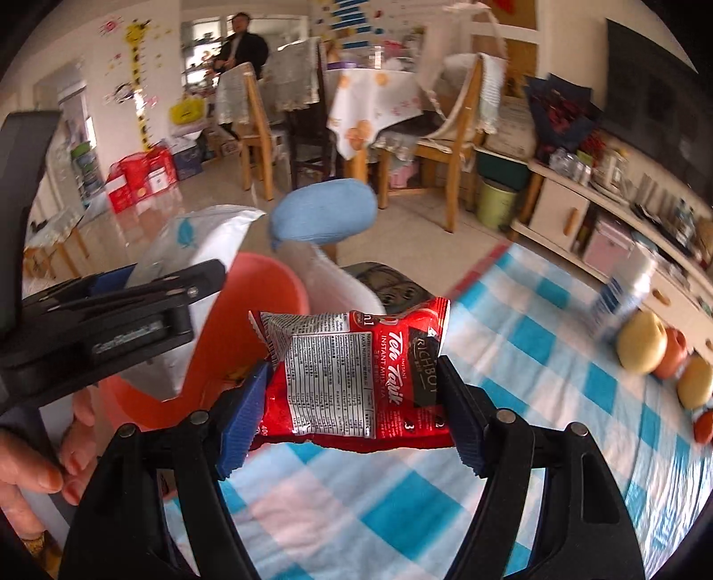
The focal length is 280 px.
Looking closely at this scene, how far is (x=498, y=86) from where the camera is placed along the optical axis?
0.89m

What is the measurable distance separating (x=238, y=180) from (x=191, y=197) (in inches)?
16.57

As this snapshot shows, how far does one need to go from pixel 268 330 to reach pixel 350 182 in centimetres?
51.1

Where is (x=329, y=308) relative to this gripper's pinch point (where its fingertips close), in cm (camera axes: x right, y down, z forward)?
(-2.6, -1.7, 17.8)

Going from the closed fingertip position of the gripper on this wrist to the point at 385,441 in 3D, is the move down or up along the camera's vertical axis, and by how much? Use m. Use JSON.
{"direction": "down", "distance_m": 0.022}

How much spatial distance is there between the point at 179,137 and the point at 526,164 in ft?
10.12

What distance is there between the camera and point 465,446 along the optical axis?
0.240ft

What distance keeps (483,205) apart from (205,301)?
1520 millimetres

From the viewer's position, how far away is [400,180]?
1.63m

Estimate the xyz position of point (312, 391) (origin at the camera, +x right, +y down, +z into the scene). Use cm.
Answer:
(-1.6, 4.0, 10.2)

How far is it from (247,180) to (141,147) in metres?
1.63

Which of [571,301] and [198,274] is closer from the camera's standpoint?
[198,274]

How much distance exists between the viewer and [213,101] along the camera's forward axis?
7.225 ft

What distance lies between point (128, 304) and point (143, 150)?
3.23m

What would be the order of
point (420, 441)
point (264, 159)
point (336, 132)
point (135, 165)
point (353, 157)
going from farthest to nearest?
1. point (135, 165)
2. point (264, 159)
3. point (353, 157)
4. point (336, 132)
5. point (420, 441)

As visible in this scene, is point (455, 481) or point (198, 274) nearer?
point (198, 274)

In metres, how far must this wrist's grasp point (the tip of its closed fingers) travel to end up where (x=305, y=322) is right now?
0.03

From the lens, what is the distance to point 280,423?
0.316 ft

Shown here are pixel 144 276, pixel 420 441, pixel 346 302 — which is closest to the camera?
pixel 420 441

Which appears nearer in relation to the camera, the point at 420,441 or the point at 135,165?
the point at 420,441

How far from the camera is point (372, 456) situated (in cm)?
18.0

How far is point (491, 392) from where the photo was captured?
0.22 metres

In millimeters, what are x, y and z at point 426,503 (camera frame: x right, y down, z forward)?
(54, 154, 149)

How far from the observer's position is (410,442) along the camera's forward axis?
9.4 cm

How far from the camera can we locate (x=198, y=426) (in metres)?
0.07

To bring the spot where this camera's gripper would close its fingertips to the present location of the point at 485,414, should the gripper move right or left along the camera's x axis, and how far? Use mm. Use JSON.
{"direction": "right", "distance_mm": 42}

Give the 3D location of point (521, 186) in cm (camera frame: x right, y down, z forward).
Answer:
(85.8, -53.0, 112.4)
